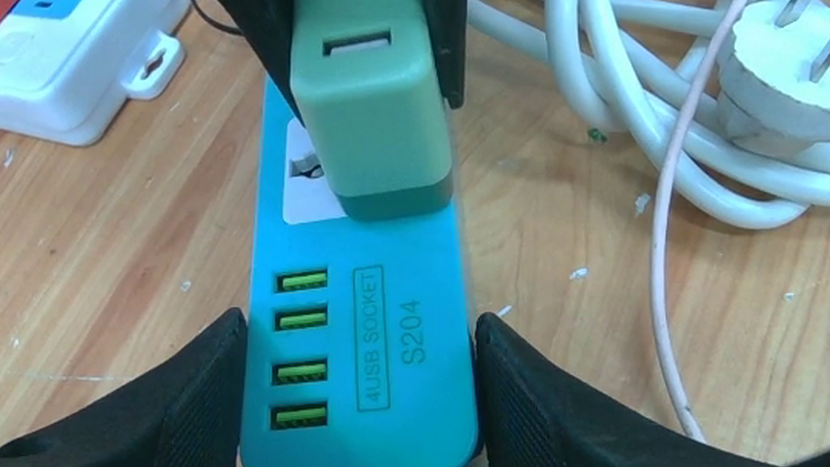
Q1. Suppose two grippers wait at opposite side edges of the image. Which one, left or right, has the longer reach to the round plug?
Options: left | right
A1. left

Q2. Would the round plug survive a crop that discards the left half of the image?
Options: no | yes
A2. yes

Q3. Turn the image a quarter turn counterclockwise. Which of the round plug or the blue USB socket block at (365, 370) would then be further left?
Options: the round plug | the blue USB socket block
A3. the round plug

